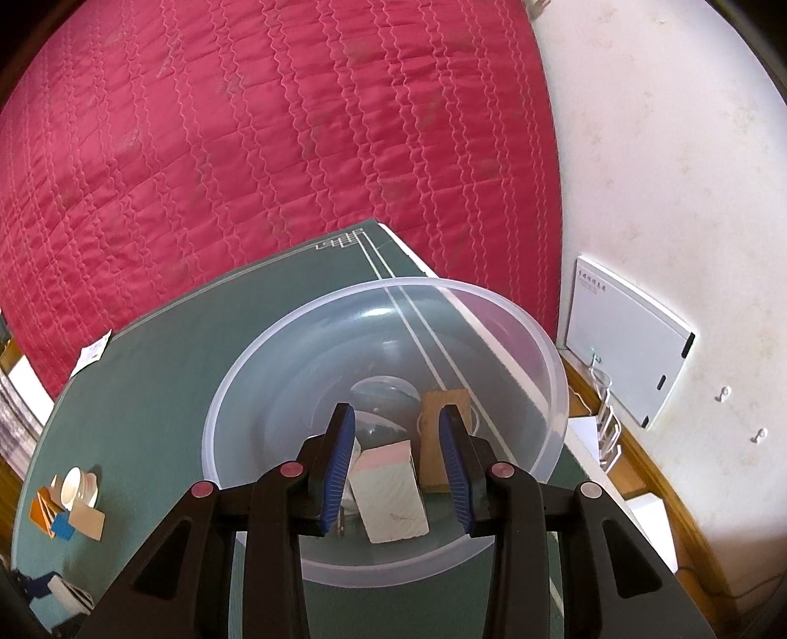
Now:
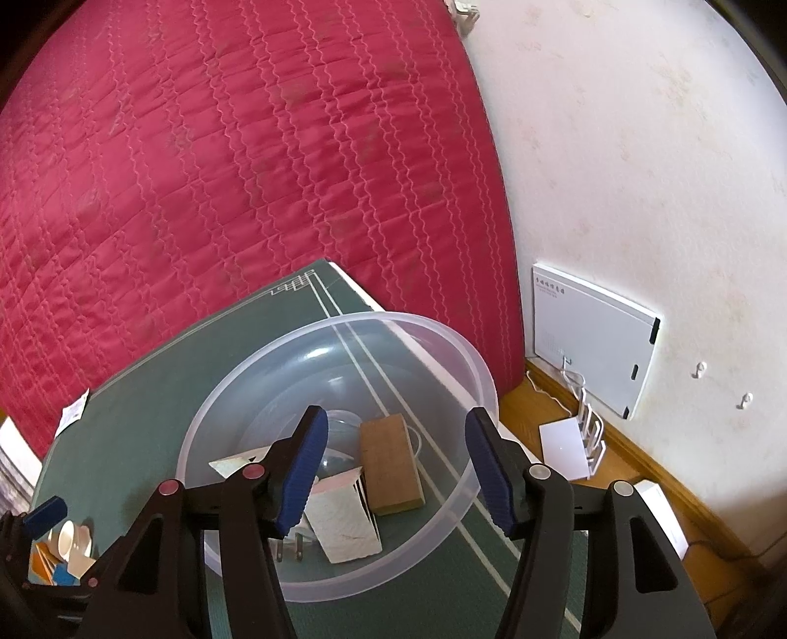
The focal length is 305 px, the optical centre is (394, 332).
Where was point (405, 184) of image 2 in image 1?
[463, 156]
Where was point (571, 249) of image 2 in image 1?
[619, 248]
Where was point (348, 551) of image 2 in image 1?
[394, 532]
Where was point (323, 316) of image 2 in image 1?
[374, 277]
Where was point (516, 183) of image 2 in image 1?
[572, 173]
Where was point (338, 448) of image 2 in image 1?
[389, 417]
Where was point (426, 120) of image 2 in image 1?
[490, 96]
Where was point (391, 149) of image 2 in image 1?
[452, 119]
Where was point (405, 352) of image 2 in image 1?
[463, 325]
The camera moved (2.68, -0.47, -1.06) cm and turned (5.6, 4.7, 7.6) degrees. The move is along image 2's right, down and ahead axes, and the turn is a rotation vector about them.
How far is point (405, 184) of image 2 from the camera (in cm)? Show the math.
Same point in image 1: (463, 156)
Lens distortion: too large to triangulate
Depth by eye: about 59.4 cm
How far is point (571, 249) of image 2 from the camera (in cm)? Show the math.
Same point in image 1: (619, 248)
Lens distortion: too large to triangulate
Depth by eye: about 62.3 cm
